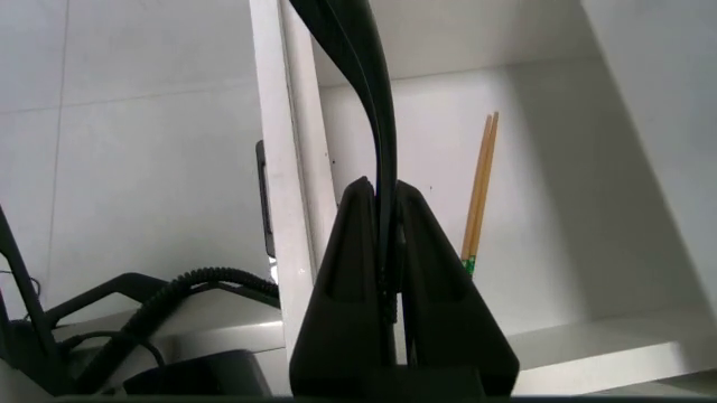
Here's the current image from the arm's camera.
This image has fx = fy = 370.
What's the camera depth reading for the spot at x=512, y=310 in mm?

326

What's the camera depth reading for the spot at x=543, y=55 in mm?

378

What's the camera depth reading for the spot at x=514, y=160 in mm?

359

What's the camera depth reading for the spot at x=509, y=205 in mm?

348

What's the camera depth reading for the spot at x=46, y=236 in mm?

732

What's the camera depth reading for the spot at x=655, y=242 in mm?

337

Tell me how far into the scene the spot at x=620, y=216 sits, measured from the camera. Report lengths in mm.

343

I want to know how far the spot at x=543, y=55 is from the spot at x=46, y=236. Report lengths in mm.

919

